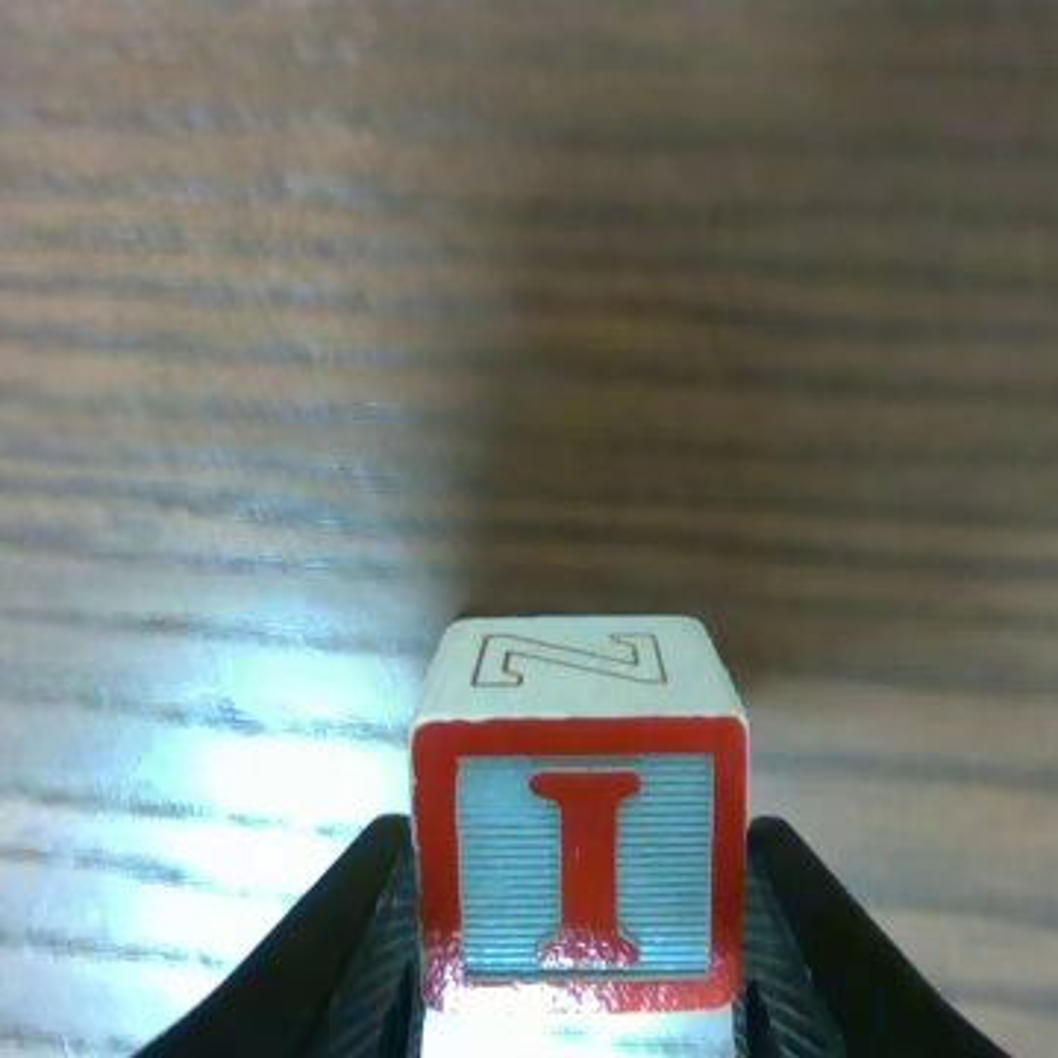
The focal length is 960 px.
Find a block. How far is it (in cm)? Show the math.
Location: (580, 721)
Endpoints: (415, 815), (745, 815)
Size in the image = 745 - 415 = 330 px
Actual size ≈ 2.8 cm
Distance from the camera = focal length × actual size / size in the image = 960 × 2.8 / 330 = 8.1 cm
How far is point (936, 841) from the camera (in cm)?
11.7
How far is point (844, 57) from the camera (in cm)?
10.0
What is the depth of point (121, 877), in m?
0.120
